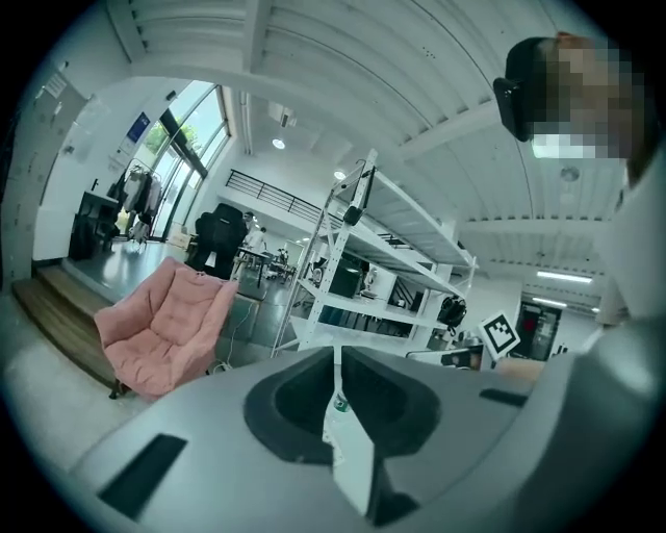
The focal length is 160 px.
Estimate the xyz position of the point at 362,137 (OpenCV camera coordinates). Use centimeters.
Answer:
(29.6, -142.9, 143.6)

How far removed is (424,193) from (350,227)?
72.26 inches

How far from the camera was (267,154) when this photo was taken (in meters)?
6.089

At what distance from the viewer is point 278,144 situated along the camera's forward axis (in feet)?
17.437

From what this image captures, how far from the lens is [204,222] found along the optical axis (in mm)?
1313

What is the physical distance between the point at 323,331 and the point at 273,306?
5.594ft

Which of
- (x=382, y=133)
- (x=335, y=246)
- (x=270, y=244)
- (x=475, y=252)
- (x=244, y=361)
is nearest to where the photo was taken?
(x=335, y=246)

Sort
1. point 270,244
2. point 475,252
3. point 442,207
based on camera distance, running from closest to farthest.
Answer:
point 442,207 → point 475,252 → point 270,244

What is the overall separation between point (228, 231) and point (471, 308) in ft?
20.686

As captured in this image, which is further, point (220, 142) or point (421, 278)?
point (220, 142)

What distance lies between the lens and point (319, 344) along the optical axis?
3.401 ft

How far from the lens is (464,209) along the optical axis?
7.084 ft

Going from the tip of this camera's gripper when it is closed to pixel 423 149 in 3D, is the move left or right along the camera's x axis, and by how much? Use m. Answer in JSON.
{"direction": "right", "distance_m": 0.948}

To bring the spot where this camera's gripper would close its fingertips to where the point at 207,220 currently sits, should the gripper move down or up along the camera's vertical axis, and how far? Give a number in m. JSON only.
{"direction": "up", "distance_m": 0.532}

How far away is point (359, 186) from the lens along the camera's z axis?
87.4 cm

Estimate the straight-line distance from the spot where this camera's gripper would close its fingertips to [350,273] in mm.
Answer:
1020

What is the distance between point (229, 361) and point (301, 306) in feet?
6.800

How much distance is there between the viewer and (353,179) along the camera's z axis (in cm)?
101.5

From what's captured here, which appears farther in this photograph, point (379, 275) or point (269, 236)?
point (269, 236)

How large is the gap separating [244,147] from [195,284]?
309.09 inches

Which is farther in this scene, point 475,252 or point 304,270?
point 475,252

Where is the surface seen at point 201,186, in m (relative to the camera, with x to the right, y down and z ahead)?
(-4.888, -2.882, 4.251)

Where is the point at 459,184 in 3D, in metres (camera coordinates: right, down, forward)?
(1.777, -1.173, 1.748)

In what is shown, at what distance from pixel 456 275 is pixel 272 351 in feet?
19.012

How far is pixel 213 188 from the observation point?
488.3cm

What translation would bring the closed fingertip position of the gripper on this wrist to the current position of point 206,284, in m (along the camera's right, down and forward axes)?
(-0.931, 0.080, 0.811)

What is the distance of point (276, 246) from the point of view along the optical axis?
7090 millimetres
